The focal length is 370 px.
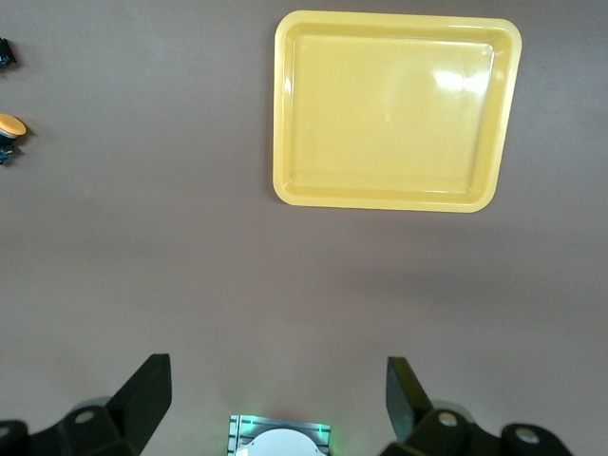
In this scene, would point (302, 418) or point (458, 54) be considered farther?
point (302, 418)

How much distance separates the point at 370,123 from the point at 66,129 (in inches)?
18.20

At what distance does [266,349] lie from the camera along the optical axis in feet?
2.166

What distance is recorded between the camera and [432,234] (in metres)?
0.595

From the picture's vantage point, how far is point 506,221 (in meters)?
0.587

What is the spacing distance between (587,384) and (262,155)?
71.4 cm

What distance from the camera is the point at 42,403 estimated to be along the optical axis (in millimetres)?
704

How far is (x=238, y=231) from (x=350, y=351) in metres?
0.293

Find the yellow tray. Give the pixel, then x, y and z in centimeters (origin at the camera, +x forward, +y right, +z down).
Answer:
[394,114], at (54.4, 13.1, -17.1)

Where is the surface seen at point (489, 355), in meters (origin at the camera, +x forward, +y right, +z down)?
(0.656, 0.329, 0.227)

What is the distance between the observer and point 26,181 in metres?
0.582

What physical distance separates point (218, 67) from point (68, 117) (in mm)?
244

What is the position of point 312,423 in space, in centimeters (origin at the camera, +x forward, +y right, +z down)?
(70.5, 1.1, 37.4)

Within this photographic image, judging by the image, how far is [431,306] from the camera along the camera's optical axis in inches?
24.81

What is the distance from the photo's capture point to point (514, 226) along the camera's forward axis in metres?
0.589

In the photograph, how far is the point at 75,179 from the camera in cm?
57.9

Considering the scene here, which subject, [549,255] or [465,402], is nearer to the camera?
[549,255]

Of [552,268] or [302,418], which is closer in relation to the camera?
[552,268]
